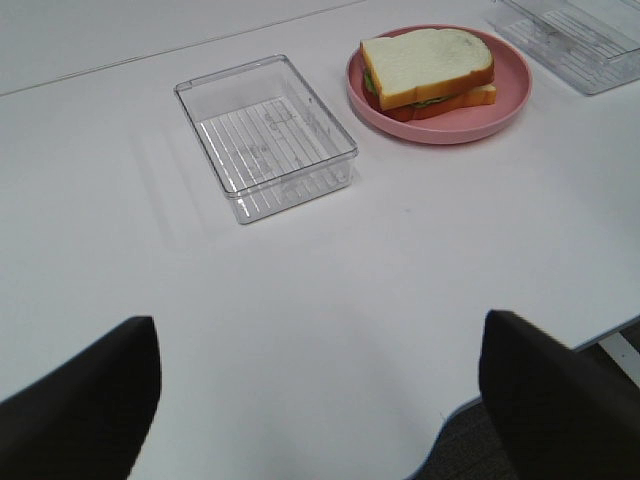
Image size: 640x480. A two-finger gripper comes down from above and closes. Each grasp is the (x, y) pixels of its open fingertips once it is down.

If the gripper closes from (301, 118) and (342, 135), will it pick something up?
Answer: No

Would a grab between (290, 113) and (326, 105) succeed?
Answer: Yes

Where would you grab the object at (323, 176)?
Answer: [[298, 133], [344, 120]]

